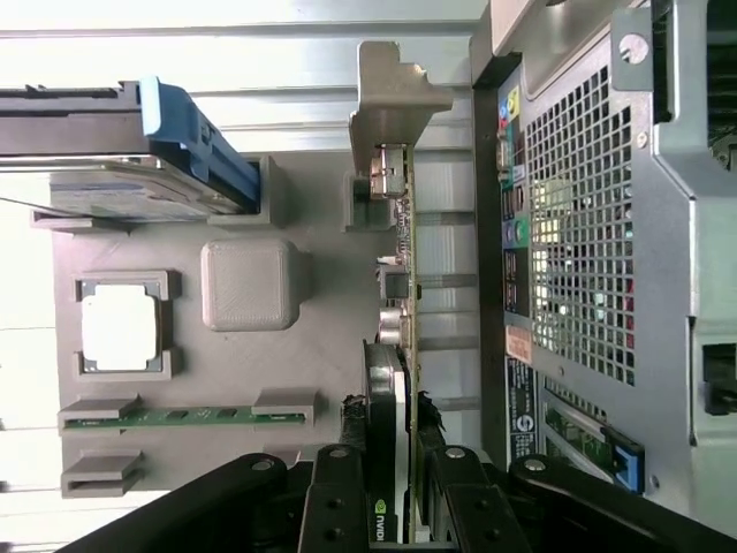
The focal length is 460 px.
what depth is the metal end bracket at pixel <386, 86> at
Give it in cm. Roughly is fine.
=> 11 cm.
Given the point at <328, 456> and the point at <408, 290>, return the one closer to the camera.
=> The point at <328, 456>.
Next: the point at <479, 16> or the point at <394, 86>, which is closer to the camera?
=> The point at <394, 86>.
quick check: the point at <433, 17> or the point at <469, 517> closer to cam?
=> The point at <469, 517>.
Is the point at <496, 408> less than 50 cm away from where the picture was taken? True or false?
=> True.
